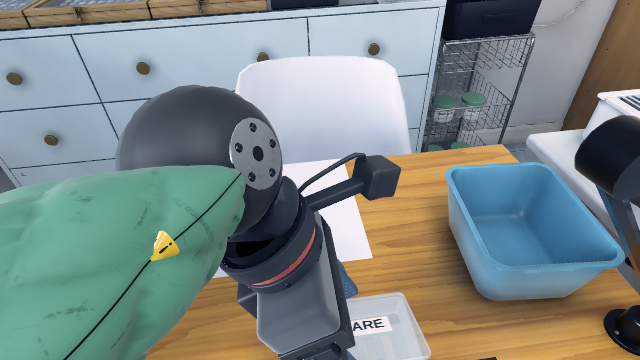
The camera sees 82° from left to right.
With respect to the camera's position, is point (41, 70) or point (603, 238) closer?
point (603, 238)

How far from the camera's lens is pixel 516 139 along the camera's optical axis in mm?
1894

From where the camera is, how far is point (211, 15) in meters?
1.00

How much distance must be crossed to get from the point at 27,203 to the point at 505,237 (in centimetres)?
47.5

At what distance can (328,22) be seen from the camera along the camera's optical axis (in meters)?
1.05

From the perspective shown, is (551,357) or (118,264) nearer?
(118,264)

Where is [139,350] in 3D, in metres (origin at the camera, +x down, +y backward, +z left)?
(0.061, -0.132, 0.065)

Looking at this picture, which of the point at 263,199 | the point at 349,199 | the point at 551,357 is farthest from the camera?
the point at 349,199

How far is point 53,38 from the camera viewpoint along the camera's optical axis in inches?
38.75

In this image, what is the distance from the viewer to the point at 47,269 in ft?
0.36

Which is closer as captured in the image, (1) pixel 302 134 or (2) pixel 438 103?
(1) pixel 302 134

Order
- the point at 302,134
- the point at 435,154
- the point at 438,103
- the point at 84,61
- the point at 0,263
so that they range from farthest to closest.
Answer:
the point at 438,103
the point at 84,61
the point at 302,134
the point at 435,154
the point at 0,263

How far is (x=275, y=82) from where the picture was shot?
2.683 feet

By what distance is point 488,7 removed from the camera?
1.11 m

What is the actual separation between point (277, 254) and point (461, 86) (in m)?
1.67

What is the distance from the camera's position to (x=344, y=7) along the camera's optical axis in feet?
3.38

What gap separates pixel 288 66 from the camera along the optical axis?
2.651 ft

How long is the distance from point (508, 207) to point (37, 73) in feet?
4.02

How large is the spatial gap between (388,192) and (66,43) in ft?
3.65

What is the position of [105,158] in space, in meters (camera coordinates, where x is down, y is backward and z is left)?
(-0.072, -1.236, 0.720)

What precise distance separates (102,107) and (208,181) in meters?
1.17

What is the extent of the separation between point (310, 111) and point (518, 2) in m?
0.77

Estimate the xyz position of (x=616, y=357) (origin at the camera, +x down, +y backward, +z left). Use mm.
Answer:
(167, -347, -279)
